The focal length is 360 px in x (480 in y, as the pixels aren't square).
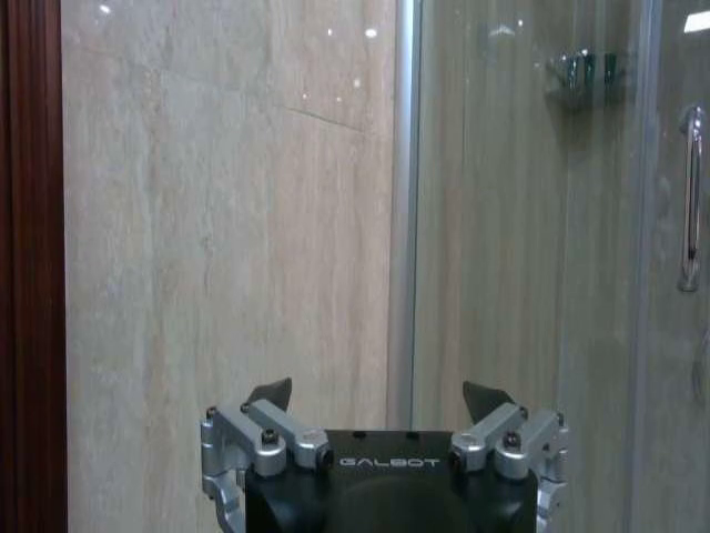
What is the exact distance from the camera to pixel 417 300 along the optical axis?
635 millimetres

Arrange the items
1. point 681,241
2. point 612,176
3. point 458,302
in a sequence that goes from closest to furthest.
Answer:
point 681,241, point 612,176, point 458,302

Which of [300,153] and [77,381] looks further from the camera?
[300,153]

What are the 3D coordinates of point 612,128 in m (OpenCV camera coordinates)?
(0.302, -0.128, 0.427)

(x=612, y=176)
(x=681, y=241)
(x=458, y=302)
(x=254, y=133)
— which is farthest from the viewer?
(x=458, y=302)

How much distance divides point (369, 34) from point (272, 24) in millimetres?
172

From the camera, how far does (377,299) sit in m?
0.629

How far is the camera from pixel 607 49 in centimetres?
43.2

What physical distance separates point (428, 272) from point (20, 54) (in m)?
0.544

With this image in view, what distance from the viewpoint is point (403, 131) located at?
0.637 m

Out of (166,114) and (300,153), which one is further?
(300,153)

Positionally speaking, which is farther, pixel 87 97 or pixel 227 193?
pixel 227 193

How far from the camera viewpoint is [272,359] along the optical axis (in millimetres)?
524

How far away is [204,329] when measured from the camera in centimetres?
47.0

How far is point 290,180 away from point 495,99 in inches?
12.54

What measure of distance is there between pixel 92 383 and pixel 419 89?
0.571 m

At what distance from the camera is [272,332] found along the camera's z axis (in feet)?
1.715

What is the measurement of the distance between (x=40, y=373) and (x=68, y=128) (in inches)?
7.59

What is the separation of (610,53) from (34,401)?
695mm

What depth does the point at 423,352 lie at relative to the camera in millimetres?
627

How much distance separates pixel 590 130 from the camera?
17.51 inches

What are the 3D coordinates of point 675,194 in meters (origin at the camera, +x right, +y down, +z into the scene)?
(0.336, -0.061, 0.382)

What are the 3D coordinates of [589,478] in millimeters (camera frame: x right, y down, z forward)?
(282, 188, 439)
